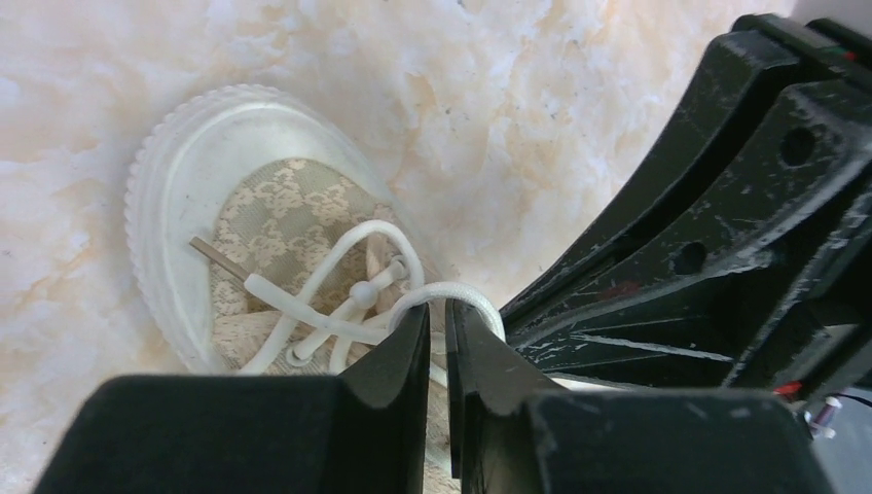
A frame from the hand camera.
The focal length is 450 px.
Compute the lateral displacement of the sneaker at 258,190 from the center of the fingertips. Use metres. Roughly is fine. -> Close to 0.06 m to the left.
